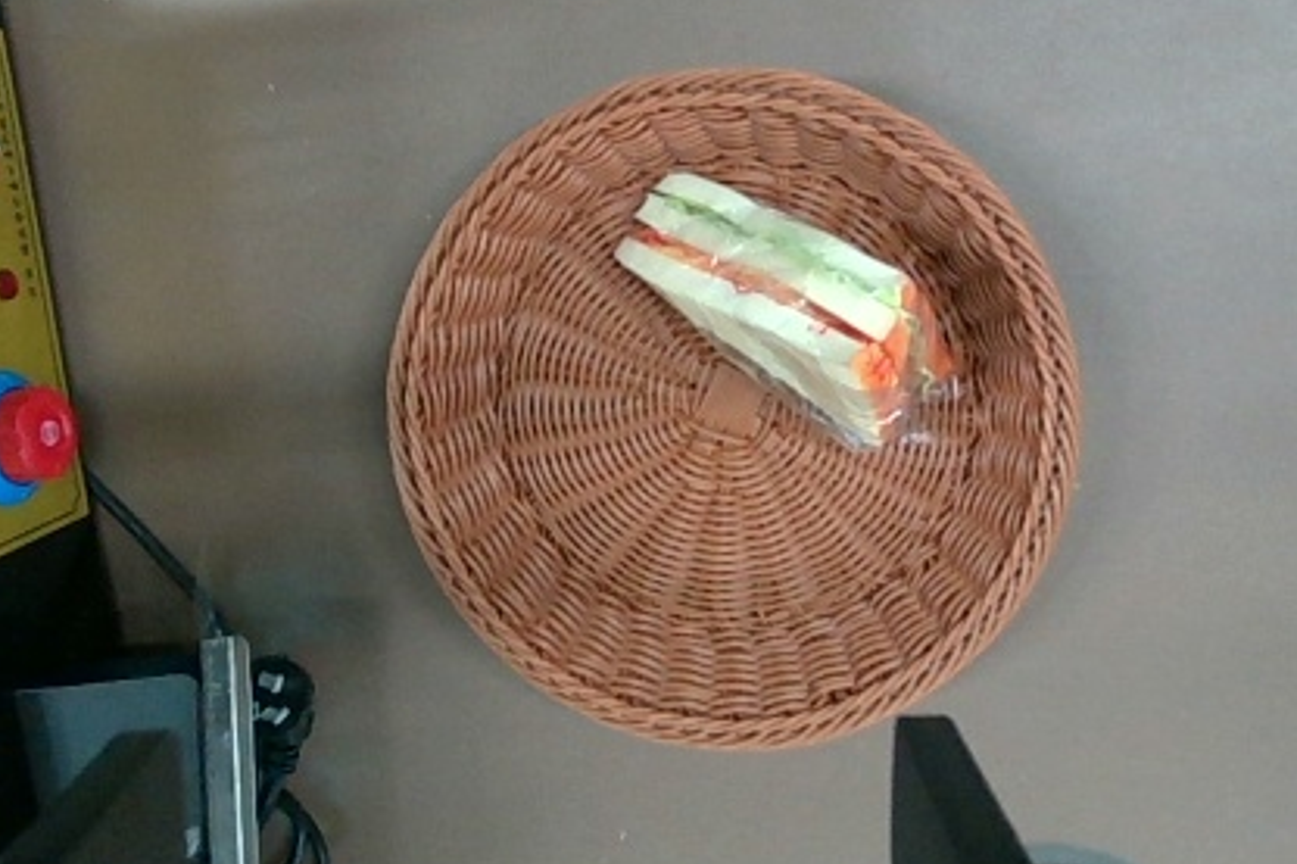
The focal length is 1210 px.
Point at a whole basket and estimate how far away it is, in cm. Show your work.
Position in the image: (721, 578)
Opposite edges: (391, 408), (1077, 408)
Size in pixels = 1077 - 391 = 686 px
Actual size: about 29.1 cm
Depth = focal length * actual size / size in pixels = 1210 * 29.1 / 686 = 51.3 cm
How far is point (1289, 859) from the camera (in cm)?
57.7
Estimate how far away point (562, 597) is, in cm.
55.8
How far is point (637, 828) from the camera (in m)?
0.597
